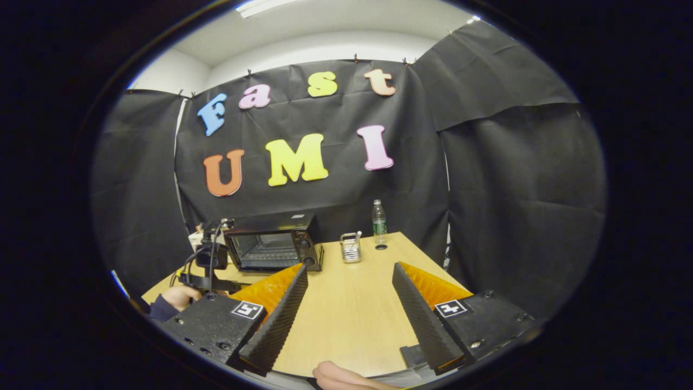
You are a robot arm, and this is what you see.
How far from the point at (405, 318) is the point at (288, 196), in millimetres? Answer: 885 mm
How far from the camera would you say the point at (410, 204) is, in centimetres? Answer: 98.6 cm
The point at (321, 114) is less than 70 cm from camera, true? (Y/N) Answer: N
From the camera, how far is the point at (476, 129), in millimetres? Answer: 634 mm
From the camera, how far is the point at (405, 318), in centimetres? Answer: 29.8 cm
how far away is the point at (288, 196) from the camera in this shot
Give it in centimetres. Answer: 96.3 cm
